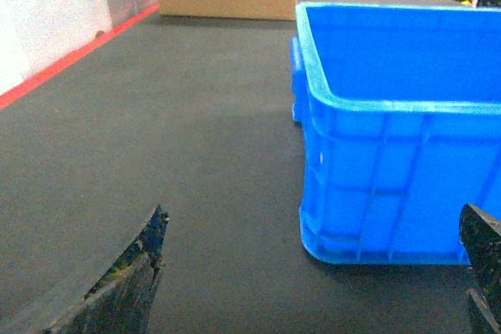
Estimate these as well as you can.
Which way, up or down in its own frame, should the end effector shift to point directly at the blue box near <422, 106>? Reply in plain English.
For pointing at the blue box near <422, 106>, the required vertical shift in the gripper's frame is down.
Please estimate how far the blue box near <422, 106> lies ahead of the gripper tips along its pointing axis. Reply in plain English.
Ignoring sideways offset, the blue box near <422, 106> is ahead of the fingertips along the gripper's pointing direction by 128 mm.
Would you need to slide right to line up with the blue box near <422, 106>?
yes
